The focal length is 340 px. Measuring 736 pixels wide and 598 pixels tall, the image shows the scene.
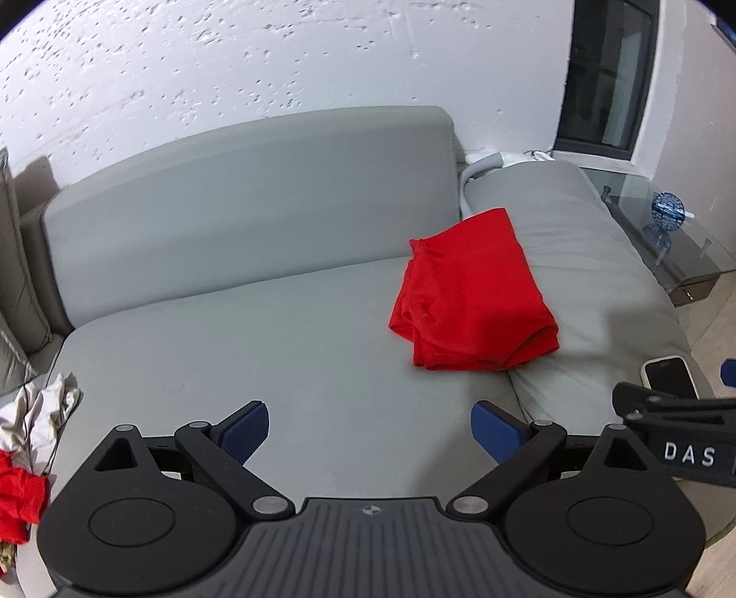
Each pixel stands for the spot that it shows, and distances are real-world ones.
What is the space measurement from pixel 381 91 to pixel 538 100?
1.209 ft

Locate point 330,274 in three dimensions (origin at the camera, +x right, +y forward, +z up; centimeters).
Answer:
(-7.2, 57.3, 9.1)

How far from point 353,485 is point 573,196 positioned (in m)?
0.59

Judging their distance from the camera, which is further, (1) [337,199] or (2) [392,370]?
(1) [337,199]

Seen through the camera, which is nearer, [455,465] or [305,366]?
[455,465]

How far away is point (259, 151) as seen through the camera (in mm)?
487

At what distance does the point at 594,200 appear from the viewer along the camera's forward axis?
1.713ft

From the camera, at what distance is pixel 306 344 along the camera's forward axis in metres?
0.47

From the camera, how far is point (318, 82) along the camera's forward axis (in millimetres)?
499

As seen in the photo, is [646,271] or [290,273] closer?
[646,271]

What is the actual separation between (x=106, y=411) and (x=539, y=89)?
3.358 ft

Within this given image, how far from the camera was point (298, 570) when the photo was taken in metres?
0.04

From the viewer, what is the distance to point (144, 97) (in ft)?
1.36

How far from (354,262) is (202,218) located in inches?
11.28

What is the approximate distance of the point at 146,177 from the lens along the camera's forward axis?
0.46 metres

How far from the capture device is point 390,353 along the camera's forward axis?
1.492 ft

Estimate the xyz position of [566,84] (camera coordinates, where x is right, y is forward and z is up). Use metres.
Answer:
(0.450, 0.556, 0.570)

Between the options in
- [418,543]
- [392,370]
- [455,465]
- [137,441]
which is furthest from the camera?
[392,370]

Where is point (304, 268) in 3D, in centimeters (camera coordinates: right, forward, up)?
(-12.3, 60.6, 10.9)

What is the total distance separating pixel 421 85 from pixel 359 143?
0.20 meters

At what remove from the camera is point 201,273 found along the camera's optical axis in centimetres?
56.9

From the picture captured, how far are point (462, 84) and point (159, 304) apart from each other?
2.376 feet

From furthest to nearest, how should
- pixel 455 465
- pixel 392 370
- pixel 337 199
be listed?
1. pixel 337 199
2. pixel 392 370
3. pixel 455 465
